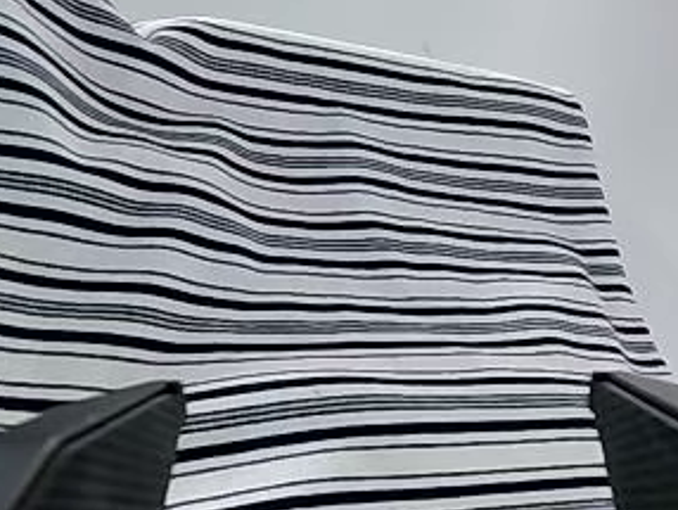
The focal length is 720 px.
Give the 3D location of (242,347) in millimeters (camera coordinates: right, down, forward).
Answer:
(-28, 27, 213)

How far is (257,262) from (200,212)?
2.3 cm

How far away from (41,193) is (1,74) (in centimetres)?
3.7

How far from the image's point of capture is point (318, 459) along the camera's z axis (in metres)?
0.199

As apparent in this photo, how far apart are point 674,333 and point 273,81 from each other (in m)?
0.193

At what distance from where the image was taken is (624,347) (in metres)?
0.273

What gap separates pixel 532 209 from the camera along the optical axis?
0.989 feet

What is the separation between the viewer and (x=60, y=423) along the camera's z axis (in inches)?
3.12

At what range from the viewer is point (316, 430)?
0.204 m

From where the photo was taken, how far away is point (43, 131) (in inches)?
8.62

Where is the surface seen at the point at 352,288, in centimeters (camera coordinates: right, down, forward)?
(0.5, 1.1, 24.1)

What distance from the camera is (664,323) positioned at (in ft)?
0.958

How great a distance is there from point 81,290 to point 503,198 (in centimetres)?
17.2

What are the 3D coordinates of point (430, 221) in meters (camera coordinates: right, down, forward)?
(0.035, -0.012, 0.275)

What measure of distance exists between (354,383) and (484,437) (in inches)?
1.81

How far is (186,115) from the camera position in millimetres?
258

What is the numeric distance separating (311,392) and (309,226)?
0.064m

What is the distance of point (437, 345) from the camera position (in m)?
0.238

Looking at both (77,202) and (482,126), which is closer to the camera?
(77,202)
